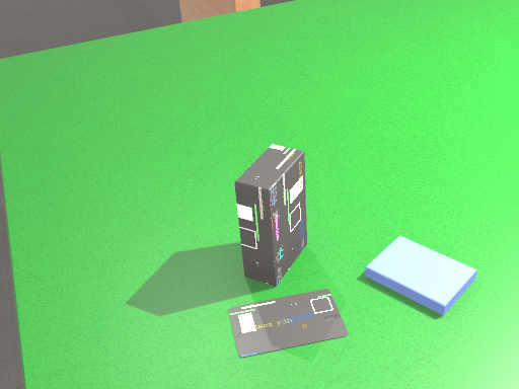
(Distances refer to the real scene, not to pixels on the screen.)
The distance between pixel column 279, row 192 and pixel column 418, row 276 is 13.6 cm.
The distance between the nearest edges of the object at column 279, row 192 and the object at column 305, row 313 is 1.3 cm.
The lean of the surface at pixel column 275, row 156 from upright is 90°.
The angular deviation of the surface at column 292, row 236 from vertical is 0°.
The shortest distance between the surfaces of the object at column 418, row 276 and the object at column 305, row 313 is 3.5 cm.
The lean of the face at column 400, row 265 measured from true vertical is 90°.
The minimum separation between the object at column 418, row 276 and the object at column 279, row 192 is 6.3 cm.
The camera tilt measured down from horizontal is 35°.
